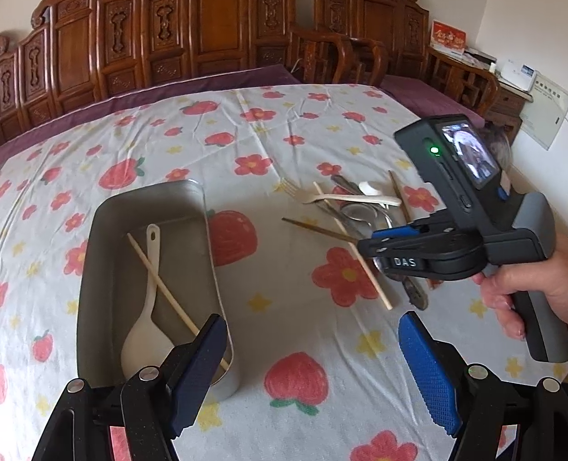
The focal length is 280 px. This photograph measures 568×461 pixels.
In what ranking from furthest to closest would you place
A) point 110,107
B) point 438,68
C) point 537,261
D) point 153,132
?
1. point 438,68
2. point 110,107
3. point 153,132
4. point 537,261

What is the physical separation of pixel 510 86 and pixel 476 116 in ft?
1.64

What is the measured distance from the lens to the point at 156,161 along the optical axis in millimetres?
396

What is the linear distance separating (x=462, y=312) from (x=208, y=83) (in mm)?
1113

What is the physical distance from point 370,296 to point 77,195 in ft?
1.41

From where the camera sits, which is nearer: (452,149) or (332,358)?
(452,149)

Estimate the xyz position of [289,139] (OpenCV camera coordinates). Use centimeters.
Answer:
(0.8, -15.0, 44.4)

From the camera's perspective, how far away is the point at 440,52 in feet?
3.72

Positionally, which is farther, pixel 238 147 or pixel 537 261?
pixel 238 147

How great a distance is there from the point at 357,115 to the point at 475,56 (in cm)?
151.1

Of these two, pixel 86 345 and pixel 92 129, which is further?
pixel 92 129

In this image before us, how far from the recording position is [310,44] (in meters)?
0.89

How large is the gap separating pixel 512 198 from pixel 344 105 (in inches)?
20.32

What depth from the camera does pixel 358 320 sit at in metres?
0.23

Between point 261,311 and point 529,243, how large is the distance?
0.690ft

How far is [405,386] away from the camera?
0.19m

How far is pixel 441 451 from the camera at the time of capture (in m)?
0.14

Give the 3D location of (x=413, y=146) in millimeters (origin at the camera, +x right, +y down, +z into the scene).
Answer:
(79, -53, 154)

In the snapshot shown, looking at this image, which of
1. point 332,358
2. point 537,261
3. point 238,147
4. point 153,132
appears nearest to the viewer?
point 537,261

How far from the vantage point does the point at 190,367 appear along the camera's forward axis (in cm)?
7.9

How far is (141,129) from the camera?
47.6 cm

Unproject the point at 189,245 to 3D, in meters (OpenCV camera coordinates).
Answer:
(-0.100, 0.015, 0.284)

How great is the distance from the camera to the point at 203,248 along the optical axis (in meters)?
0.28
